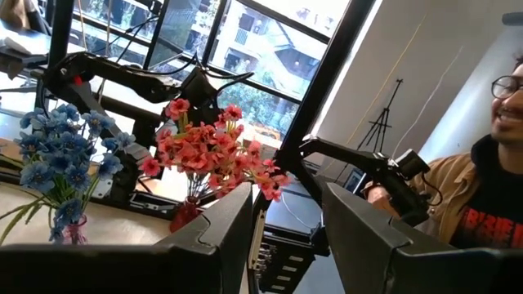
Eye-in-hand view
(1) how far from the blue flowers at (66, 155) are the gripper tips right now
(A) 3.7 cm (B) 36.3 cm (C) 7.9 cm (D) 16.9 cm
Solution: (B)
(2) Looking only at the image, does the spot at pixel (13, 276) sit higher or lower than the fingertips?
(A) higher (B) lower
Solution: (B)
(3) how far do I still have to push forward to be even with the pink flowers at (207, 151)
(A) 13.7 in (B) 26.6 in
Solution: (A)
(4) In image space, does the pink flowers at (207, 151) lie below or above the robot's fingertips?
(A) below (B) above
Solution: (B)
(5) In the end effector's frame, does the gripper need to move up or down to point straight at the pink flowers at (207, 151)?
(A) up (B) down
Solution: (B)
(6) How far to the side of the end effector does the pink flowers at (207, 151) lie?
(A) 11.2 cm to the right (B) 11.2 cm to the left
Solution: (B)
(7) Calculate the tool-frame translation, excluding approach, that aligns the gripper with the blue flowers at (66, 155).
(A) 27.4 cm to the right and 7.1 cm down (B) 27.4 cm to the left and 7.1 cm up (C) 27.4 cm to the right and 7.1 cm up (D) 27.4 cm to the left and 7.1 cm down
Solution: (D)
